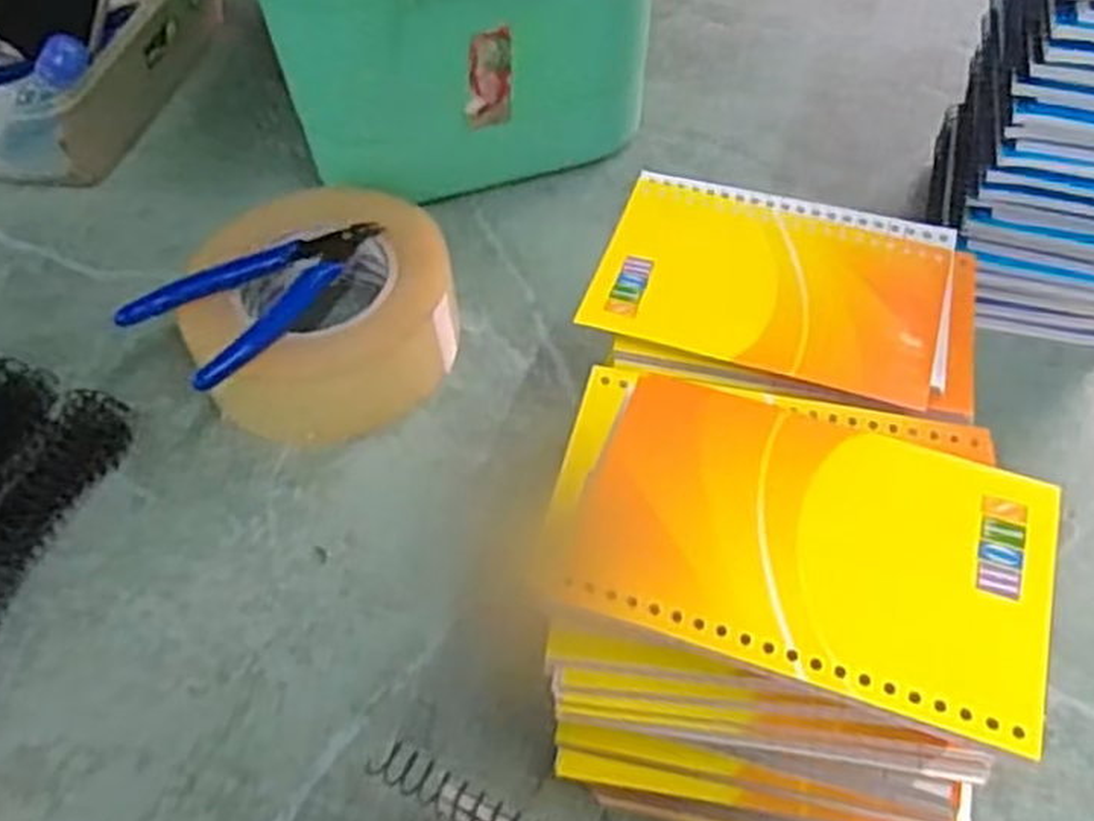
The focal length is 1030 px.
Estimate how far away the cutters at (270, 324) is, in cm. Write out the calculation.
Endpoints: (114, 321), (380, 228)
Real size ≈ 13.8 cm
Size in pixels = √((380 - 114)² + (321 - 228)²) = 282 px
Distance from the camera = focal length · real size / size in pixels = 1030 · 13.8 / 282 = 50.4 cm
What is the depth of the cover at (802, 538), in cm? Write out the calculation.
Endpoints: (562, 475), (1053, 628)
Real size ≈ 14.8 cm
Size in pixels = √((1053 - 562)² + (628 - 475)²) = 514 px
Distance from the camera = focal length · real size / size in pixels = 1030 · 14.8 / 514 = 29.7 cm
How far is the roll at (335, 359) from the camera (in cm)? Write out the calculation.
Endpoints: (172, 317), (458, 317)
Real size ≈ 14.5 cm
Size in pixels = 458 - 172 = 286 px
Distance from the camera = focal length · real size / size in pixels = 1030 · 14.5 / 286 = 52.2 cm
